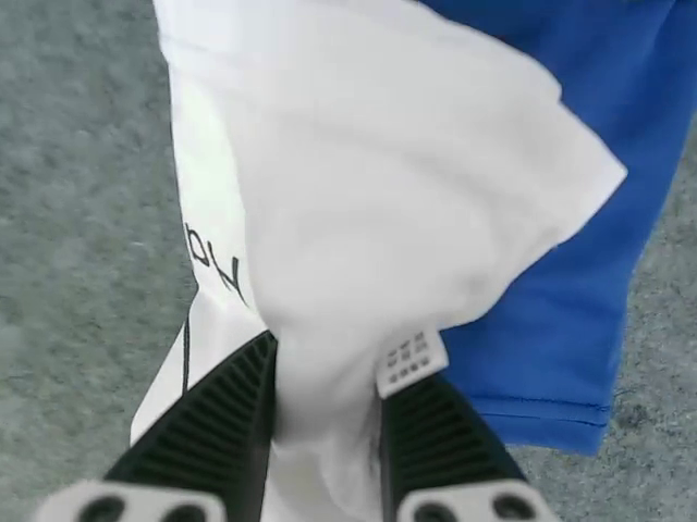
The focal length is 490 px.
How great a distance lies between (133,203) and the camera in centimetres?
19.0

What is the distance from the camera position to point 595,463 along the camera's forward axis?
0.22 meters

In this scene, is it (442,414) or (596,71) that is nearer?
(442,414)

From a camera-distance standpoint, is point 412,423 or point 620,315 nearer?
point 412,423

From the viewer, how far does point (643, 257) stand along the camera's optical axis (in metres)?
0.20

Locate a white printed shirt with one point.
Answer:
(359, 185)

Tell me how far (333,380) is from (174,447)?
0.04m

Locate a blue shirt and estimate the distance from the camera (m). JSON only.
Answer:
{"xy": [577, 294], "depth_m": 0.185}

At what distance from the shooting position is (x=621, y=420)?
216 millimetres

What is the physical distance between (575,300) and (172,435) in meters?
0.15

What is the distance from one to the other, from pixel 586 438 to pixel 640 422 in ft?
0.13

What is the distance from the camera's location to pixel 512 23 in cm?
16.6

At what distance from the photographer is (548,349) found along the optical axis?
192mm

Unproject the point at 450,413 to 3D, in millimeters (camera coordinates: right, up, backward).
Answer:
(20, -31, -96)

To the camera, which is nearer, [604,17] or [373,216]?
[373,216]

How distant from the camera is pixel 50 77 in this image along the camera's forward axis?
0.18 meters

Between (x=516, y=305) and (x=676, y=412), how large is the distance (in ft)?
0.32

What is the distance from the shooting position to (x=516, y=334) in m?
0.19

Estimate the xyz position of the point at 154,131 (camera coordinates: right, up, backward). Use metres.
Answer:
(-0.070, 0.046, -0.182)
